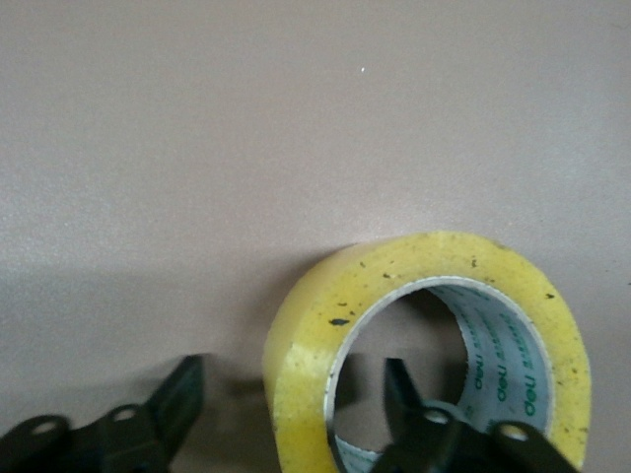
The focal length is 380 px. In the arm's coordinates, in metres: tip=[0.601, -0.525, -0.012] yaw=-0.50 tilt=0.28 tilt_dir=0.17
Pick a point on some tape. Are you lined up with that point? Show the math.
Tape: at (528, 365)
Where the gripper would land: (294, 385)
Error right in the image ≈ 0.080 m
Error up in the image ≈ 0.013 m
Image right, in the arm's axes = (cos(yaw), sin(yaw)) = (cos(-0.50), sin(-0.50)) = (0.878, -0.479)
Image up, in the arm's axes = (-sin(yaw), cos(yaw)) = (0.479, 0.878)
Move = error right * image right + error up * image up = 0.080 * (0.878, -0.479) + 0.013 * (0.479, 0.878) = (0.076, -0.027) m
Target = tip + move = (0.601, -0.525) + (0.076, -0.027) = (0.677, -0.552) m
Distance to move = sqrt(0.076^2 + (-0.027)^2) = 0.081 m
Lined up (within 0.02 m)? 0.081 >= 0.02, so no
